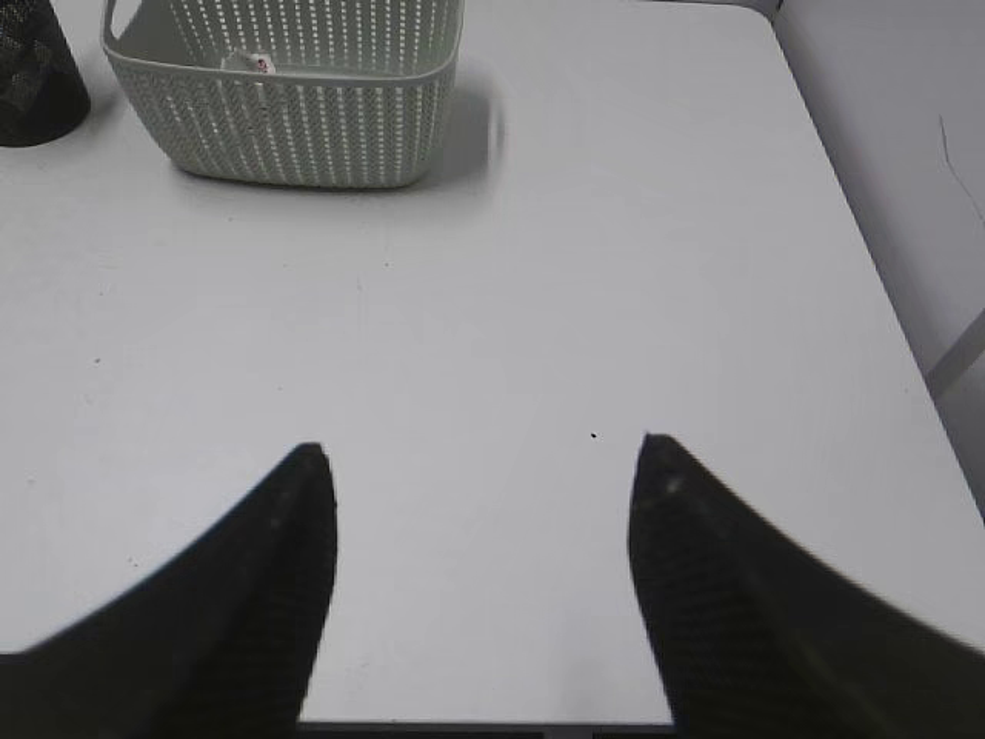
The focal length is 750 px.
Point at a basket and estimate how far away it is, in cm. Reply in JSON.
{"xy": [294, 108], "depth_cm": 42.8}
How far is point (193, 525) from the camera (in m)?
0.349
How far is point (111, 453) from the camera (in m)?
0.369
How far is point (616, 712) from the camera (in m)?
0.310
